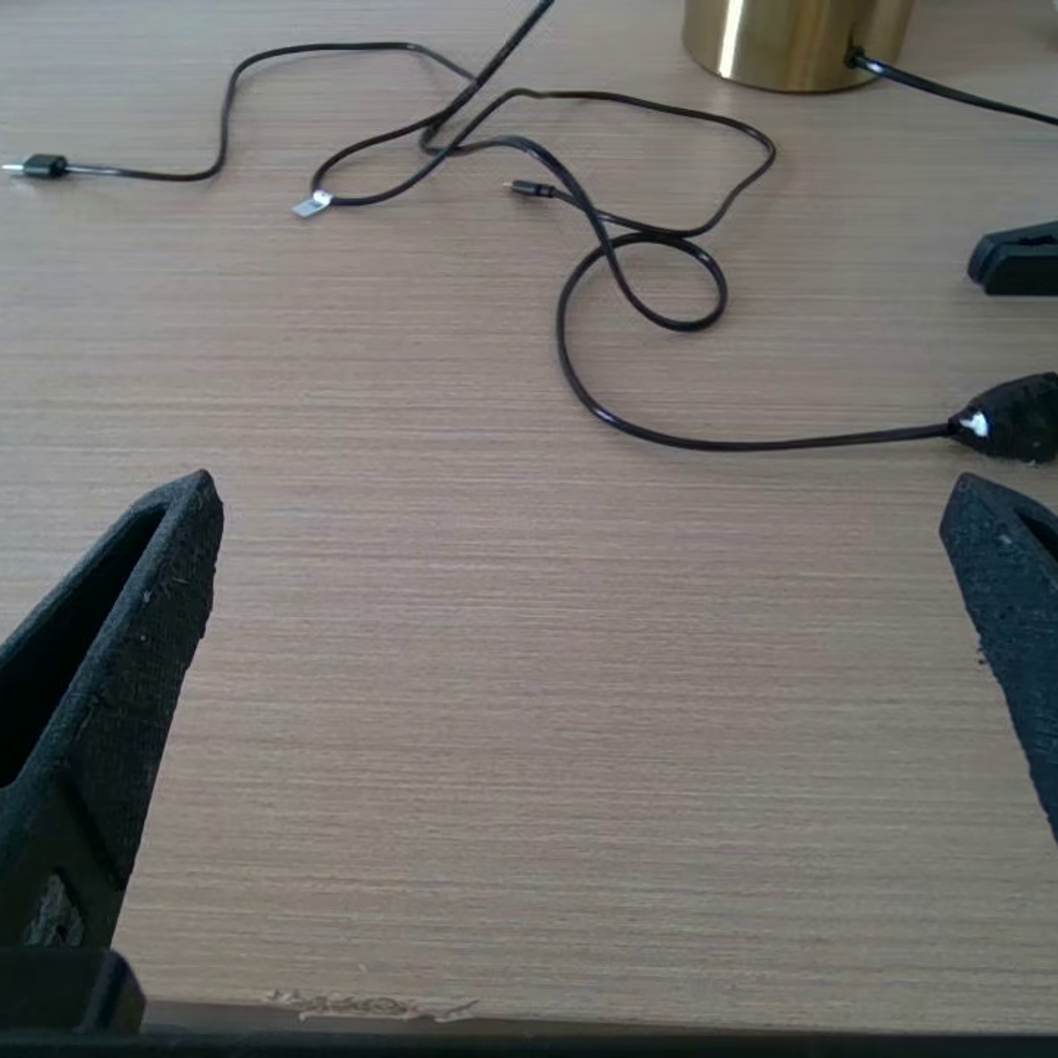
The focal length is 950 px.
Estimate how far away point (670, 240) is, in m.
0.413
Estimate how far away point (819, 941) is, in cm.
25.0
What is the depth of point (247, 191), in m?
0.448
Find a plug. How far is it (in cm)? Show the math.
Position in the image: (1024, 423)
Opposite edges: (1015, 381), (1038, 462)
Size in the image = √((1038 − 1015)² + (462 − 381)²) = 84 px
True size ≈ 3.0 cm
Distance = focal length × true size / size in the image = 950 × 3.0 / 84 = 33.9 cm
